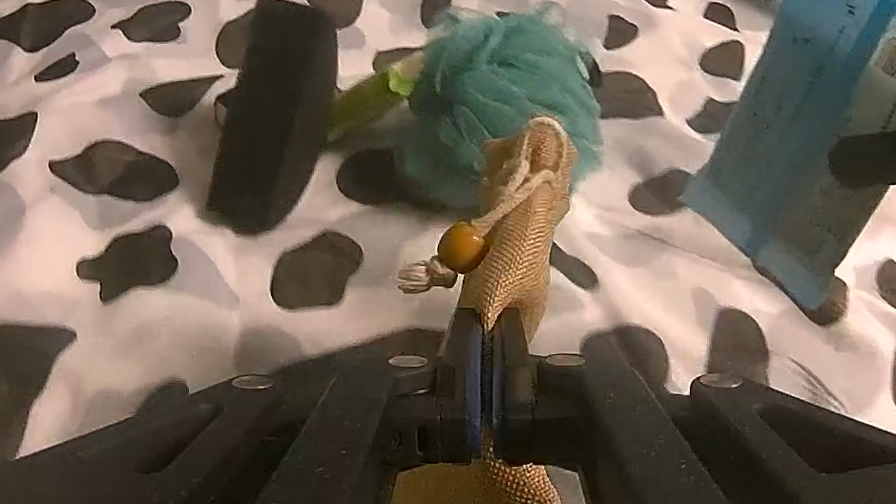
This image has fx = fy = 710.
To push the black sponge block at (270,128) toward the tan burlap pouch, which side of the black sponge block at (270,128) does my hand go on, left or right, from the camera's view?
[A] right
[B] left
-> B
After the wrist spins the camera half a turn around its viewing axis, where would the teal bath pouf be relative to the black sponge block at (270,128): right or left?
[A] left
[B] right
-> A
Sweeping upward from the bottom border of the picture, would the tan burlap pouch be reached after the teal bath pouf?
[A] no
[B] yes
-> A
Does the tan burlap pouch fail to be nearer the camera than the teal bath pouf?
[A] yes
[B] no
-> B
